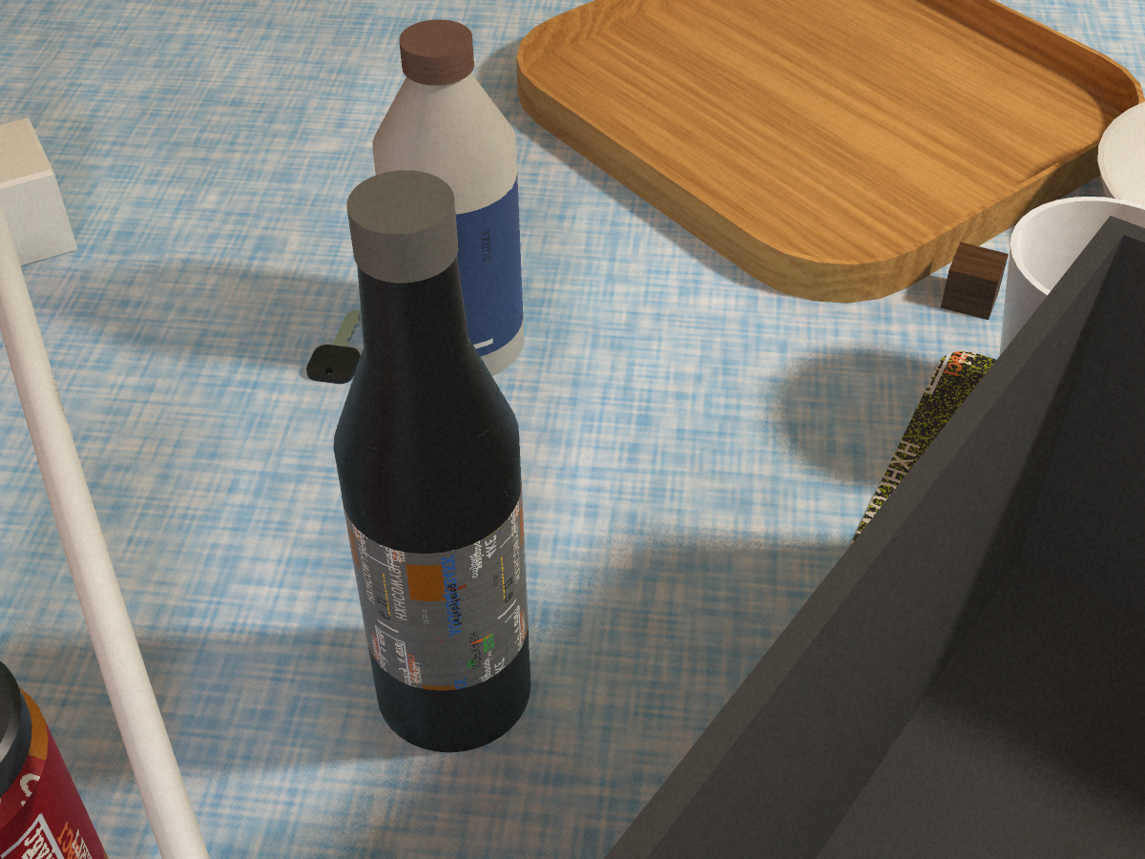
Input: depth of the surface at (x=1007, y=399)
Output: 44.9 cm
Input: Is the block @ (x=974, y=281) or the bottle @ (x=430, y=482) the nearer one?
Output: the bottle
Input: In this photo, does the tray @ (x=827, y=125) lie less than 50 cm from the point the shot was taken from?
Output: no
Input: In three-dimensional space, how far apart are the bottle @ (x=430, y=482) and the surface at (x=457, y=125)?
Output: 21.3 cm
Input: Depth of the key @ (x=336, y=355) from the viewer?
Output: 70.4 cm
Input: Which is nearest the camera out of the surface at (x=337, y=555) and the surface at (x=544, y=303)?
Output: the surface at (x=337, y=555)
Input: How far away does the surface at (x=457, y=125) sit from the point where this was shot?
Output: 60.9 cm
